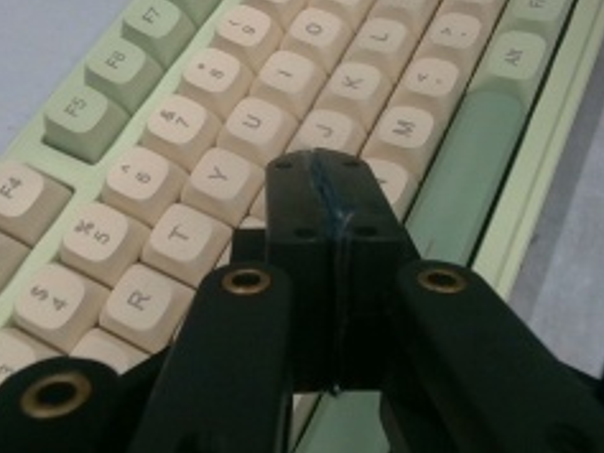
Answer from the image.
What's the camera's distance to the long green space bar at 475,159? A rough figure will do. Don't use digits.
fourteen centimetres
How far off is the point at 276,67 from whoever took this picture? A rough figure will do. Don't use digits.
sixteen centimetres
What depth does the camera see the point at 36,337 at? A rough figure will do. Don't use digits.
thirteen centimetres
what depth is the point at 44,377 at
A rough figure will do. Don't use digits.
six centimetres
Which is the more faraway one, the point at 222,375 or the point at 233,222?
the point at 233,222
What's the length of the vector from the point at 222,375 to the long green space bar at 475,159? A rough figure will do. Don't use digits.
eleven centimetres
